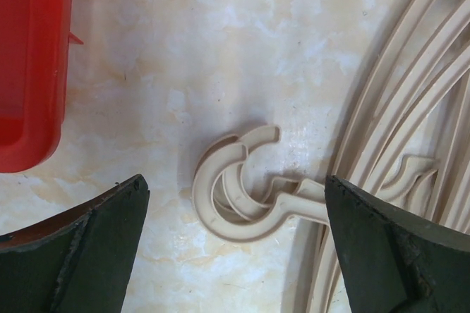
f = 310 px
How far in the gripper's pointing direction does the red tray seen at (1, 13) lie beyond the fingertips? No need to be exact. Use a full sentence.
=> The fingertips would come level with the red tray after a forward move of 111 millimeters.
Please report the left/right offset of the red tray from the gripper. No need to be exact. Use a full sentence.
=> The horizontal offset in the image from the tool tip to the red tray is 155 millimeters left.
